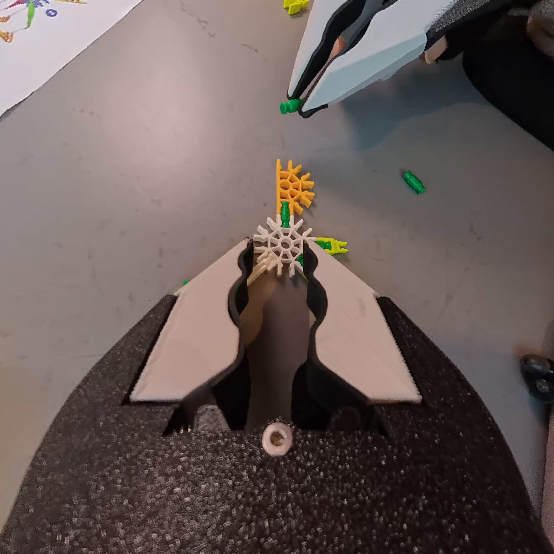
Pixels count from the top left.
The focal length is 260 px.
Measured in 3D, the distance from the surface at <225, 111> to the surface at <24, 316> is 16.3 cm.
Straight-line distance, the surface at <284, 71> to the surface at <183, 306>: 19.2 cm.
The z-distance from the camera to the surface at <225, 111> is 17.5 cm.
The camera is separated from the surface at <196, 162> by 16.3 cm.
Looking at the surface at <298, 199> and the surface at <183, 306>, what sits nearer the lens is the surface at <183, 306>.
